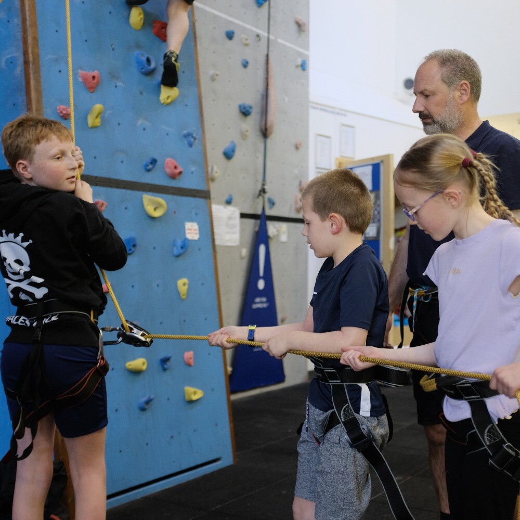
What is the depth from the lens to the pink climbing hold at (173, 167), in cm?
276.4
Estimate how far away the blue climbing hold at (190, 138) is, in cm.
286.5
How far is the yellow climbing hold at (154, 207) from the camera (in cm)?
267.4
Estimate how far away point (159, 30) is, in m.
2.752
